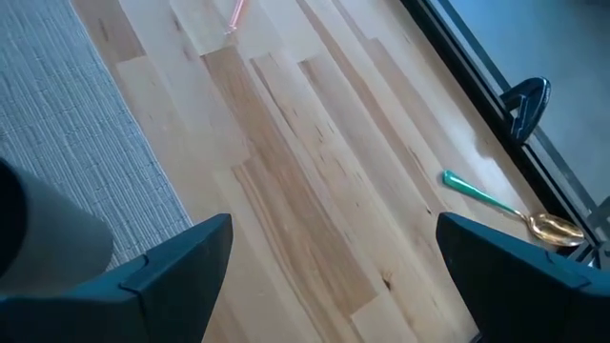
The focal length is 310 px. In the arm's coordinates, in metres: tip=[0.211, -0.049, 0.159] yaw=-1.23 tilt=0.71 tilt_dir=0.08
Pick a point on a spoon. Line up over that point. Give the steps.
Spoon: pixel (551, 229)
Spot straight below the gripper: (279, 255)
Error right in the image ≈ 0.313 m
Error up in the image ≈ 0.035 m
Image right, in the arm's axes = (cos(yaw), sin(yaw)) = (cos(-1.23), sin(-1.23)) = (0.334, -0.942)
Image up, in the arm's axes = (-sin(yaw), cos(yaw)) = (0.942, 0.334)
Move = error right * image right + error up * image up = 0.313 * (0.334, -0.942) + 0.035 * (0.942, 0.334) = (0.138, -0.283) m
New position = tip + move = (0.211, -0.049) + (0.138, -0.283) = (0.349, -0.332) m
Length of the move = sqrt(0.138^2 + (-0.283)^2) = 0.315 m
Lined up before the move (within 0.02 m)? 0.315 >= 0.02, so no
